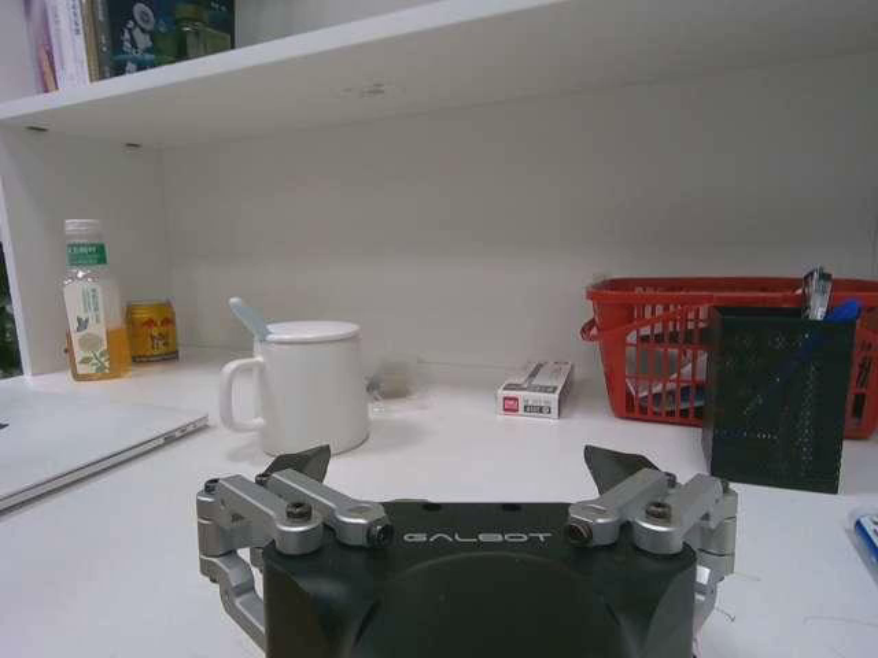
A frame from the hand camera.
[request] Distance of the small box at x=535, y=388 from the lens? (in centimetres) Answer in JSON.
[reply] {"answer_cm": 50.9}
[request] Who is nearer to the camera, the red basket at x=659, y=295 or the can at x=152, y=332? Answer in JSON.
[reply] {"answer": "red basket"}
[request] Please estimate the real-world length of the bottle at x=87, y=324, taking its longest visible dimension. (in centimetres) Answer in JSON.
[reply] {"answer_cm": 20.4}
